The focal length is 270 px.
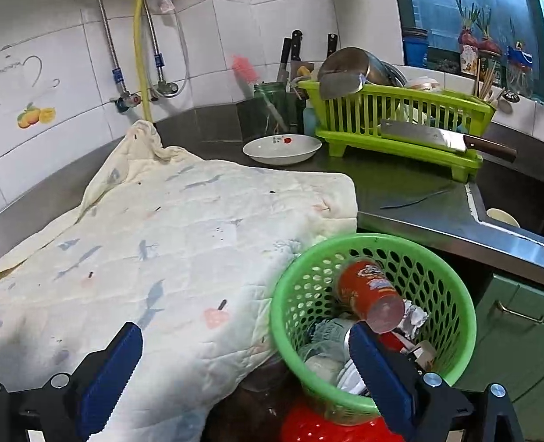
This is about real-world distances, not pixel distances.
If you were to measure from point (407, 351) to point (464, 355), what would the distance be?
105 millimetres

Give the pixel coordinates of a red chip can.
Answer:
(368, 292)

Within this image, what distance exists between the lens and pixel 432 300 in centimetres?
35.0

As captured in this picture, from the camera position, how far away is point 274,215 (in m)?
0.40

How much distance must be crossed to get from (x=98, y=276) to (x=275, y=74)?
0.86 metres

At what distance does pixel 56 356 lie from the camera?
20.6 cm

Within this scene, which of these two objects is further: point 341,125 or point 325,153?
point 325,153

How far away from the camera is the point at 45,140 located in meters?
0.44

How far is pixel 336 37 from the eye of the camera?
0.69 meters

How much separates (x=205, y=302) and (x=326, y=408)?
238 mm

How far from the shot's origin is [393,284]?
41.5 cm

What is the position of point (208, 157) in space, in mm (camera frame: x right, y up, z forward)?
(-169, 175, 708)

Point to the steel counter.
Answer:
(419, 202)

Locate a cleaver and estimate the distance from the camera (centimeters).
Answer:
(441, 140), 44.9 centimeters

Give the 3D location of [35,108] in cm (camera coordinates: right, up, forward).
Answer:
(-51.8, 28.1, 39.6)

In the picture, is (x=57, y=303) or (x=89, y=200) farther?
(x=89, y=200)

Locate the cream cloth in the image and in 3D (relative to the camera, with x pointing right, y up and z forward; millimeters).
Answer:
(165, 251), at (-148, -41, 356)

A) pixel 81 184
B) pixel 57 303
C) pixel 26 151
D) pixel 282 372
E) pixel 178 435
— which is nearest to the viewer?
pixel 178 435

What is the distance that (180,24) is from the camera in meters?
0.65

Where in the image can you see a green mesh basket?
[459, 303]

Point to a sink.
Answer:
[528,215]

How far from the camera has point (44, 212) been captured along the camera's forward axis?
453 millimetres

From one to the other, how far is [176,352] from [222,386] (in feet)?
0.26
